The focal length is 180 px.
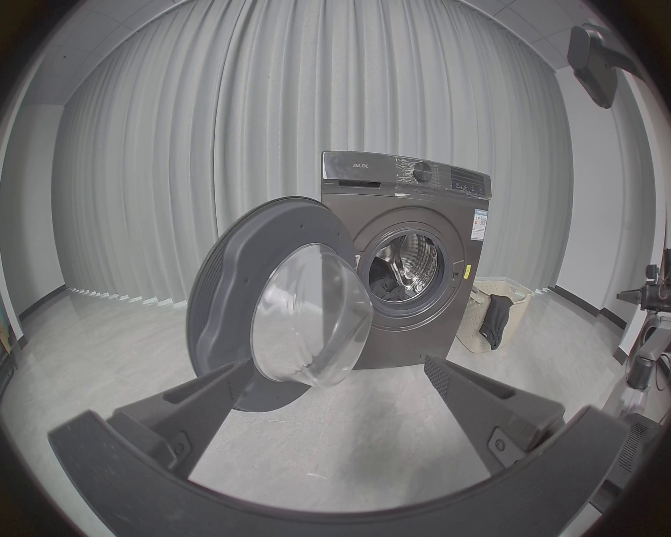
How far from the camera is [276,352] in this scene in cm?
25.5

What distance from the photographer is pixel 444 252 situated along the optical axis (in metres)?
0.568

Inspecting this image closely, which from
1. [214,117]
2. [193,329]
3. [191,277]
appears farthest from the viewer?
[191,277]

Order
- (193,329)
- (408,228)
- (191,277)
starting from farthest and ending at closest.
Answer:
1. (191,277)
2. (408,228)
3. (193,329)

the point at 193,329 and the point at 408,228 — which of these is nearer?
the point at 193,329

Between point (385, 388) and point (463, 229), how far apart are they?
67.7 centimetres

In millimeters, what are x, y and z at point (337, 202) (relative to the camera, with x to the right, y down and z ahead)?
(5, -186, 505)

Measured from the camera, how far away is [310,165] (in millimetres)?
931

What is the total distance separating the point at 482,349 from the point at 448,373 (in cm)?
106.2

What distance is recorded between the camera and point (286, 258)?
10.88 inches

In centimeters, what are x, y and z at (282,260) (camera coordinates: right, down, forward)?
(-8.1, -1.0, 27.1)

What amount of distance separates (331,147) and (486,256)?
1389 mm

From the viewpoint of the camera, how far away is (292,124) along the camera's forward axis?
82.8cm

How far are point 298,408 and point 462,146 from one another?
1.667 metres

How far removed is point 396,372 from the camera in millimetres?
721

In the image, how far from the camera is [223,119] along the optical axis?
749 millimetres

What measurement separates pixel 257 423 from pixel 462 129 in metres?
1.865

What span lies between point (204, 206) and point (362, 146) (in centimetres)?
100.1

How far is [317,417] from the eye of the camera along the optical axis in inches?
20.60

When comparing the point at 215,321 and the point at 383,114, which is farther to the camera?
the point at 383,114

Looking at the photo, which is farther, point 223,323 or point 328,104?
point 328,104

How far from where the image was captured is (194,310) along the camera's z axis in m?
0.204

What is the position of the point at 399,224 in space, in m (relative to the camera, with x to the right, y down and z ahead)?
(0.199, -0.135, 0.538)
